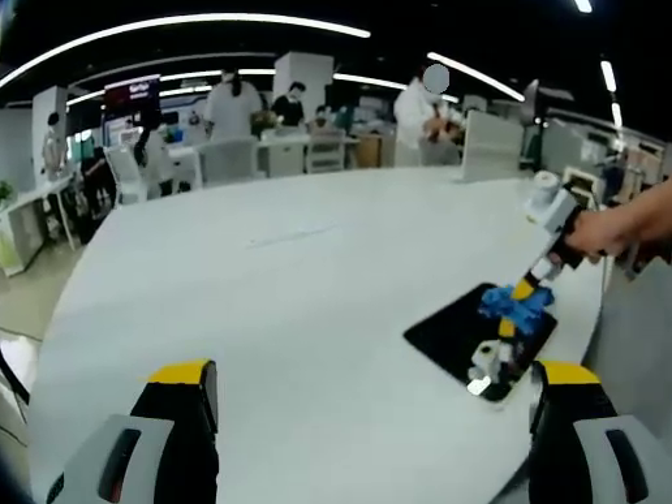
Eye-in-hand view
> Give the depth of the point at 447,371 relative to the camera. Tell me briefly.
Somewhere near 28.9 cm.
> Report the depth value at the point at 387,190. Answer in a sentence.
It's roughly 103.0 cm from the lens.
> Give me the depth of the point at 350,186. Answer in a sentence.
Its depth is about 106.3 cm.
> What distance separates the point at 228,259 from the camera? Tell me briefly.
Looks like 54.0 cm.
